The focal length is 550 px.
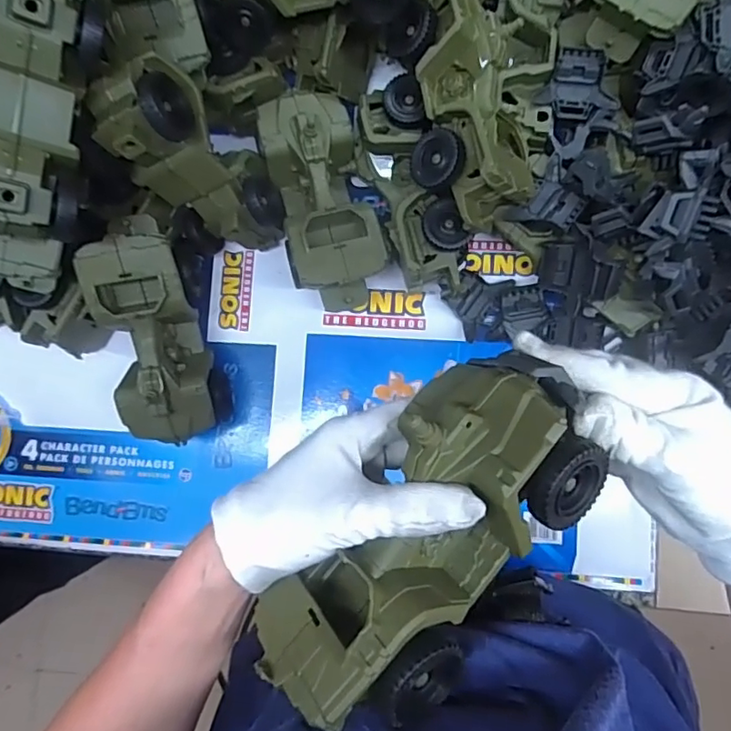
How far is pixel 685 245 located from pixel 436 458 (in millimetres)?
314

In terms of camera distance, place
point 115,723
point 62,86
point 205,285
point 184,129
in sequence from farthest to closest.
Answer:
1. point 205,285
2. point 184,129
3. point 62,86
4. point 115,723

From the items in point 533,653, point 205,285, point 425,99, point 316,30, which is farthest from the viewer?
point 205,285

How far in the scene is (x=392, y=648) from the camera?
0.226m

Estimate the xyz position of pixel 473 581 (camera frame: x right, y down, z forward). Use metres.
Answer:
(0.051, 0.103, 0.263)

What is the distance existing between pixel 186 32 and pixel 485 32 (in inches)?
9.03

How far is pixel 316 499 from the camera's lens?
0.252 metres

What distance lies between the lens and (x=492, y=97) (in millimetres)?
434

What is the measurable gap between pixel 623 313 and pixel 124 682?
43.5cm

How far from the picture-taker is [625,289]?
1.508 feet

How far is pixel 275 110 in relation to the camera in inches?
18.57

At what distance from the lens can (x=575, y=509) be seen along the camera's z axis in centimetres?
26.8

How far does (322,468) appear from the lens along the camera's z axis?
0.265 m

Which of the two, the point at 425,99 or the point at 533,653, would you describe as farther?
the point at 425,99

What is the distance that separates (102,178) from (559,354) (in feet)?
1.367

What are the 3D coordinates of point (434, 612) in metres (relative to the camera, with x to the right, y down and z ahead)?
(0.030, 0.107, 0.241)

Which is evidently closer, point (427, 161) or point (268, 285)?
point (427, 161)

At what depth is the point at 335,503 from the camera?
0.248 metres

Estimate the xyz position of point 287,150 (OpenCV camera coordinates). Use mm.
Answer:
(-66, -183, 472)

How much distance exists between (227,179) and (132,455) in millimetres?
277

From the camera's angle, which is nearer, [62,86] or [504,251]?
[62,86]

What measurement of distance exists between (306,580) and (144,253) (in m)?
0.287

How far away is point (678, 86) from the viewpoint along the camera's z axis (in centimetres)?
42.9
